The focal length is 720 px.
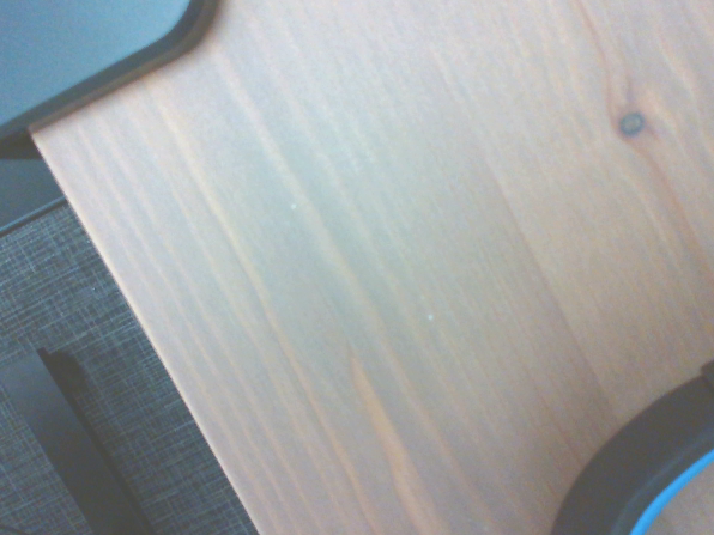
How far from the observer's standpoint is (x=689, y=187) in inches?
6.22

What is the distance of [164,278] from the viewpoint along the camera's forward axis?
0.169 meters

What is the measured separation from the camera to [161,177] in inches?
6.51

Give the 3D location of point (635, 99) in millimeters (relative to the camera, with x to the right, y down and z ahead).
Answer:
(59, -36, 156)

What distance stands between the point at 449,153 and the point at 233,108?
49mm

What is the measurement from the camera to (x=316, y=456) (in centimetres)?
17.3

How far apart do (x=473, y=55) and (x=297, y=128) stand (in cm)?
4.1

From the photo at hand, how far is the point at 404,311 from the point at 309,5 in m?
0.071

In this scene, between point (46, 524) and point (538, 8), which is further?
point (46, 524)

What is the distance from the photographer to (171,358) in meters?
0.172

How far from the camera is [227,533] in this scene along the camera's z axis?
0.992 meters

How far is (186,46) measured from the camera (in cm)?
15.7

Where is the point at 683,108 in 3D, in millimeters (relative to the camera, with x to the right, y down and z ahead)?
(69, -34, 156)

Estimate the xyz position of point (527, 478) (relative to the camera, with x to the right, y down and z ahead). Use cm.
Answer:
(4.0, 4.9, 17.0)

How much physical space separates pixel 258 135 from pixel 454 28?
0.049m

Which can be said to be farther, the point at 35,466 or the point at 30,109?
the point at 35,466

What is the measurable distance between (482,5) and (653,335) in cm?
8.2

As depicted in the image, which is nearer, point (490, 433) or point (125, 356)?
point (490, 433)

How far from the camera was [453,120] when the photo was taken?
15.9 cm

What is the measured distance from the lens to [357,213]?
0.164 meters

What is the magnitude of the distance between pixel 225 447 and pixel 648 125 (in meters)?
0.120
